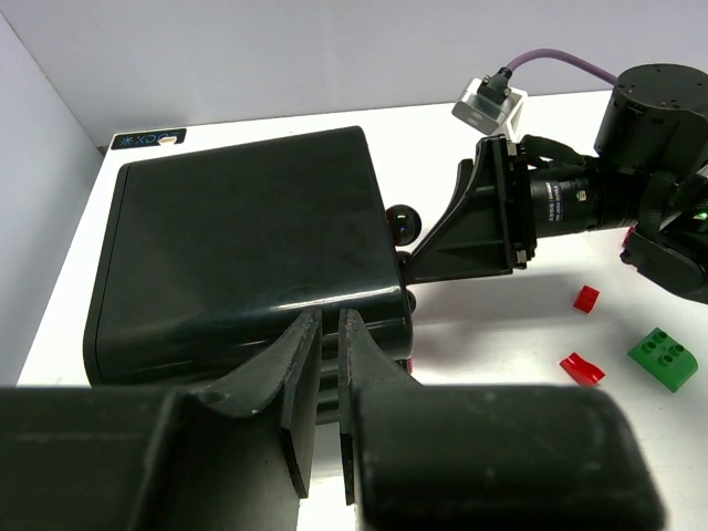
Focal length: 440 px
Q1. Approaching the black round knob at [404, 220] to sweep it apart from the green brick at [657, 353]: come at it from the right or left, in camera terms?
[1] left
[2] right
A1. 2

Q2. Someone who gets it right says the black round knob is on which side of the gripper in the camera view, left or right?
[1] left
[2] right
A2. 2

